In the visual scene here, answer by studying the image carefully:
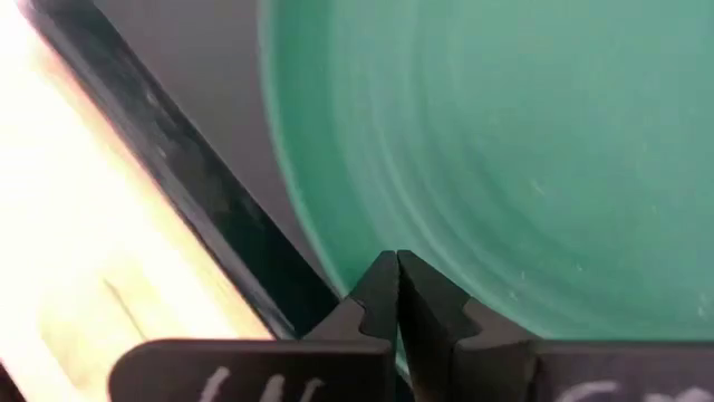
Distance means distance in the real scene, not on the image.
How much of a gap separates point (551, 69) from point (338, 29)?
0.253 ft

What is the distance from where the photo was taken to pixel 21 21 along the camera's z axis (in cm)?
19.1

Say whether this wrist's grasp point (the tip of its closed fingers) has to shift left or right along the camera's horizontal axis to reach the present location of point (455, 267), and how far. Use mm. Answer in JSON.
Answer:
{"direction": "right", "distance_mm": 27}

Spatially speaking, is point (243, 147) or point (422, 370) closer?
point (422, 370)

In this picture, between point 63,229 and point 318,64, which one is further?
point 63,229

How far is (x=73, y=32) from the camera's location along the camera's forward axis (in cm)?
16.5

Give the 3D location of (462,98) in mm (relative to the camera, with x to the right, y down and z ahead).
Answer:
(37, -37, 130)

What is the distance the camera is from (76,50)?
164 mm

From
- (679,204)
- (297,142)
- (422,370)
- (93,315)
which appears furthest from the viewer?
(93,315)

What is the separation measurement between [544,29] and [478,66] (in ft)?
0.076

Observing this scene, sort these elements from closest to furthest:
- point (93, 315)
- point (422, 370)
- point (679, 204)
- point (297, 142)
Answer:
point (422, 370)
point (679, 204)
point (297, 142)
point (93, 315)

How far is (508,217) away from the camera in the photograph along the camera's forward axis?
13.1 cm

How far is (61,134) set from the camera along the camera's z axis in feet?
0.626

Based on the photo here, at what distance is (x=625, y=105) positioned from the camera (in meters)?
0.115

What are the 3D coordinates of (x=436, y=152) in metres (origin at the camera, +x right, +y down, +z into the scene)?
(0.029, -0.019, 0.135)

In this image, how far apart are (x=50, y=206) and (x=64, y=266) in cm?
3.5

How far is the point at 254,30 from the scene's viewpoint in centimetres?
14.7

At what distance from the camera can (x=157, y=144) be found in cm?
16.6

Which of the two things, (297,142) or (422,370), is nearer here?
(422,370)

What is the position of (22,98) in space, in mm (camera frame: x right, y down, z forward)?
(-185, -57, 197)

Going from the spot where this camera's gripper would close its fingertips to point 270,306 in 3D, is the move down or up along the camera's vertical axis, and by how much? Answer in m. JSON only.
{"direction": "down", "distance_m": 0.028}

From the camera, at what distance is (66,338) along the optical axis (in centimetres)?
20.7

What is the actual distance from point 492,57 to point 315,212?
0.292 feet

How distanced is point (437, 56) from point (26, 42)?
21.8 centimetres

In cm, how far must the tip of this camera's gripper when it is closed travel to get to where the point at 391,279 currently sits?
2.6

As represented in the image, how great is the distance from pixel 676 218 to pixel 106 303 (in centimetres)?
25.6

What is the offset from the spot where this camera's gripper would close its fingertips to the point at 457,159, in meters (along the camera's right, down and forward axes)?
(0.026, -0.035, 0.024)
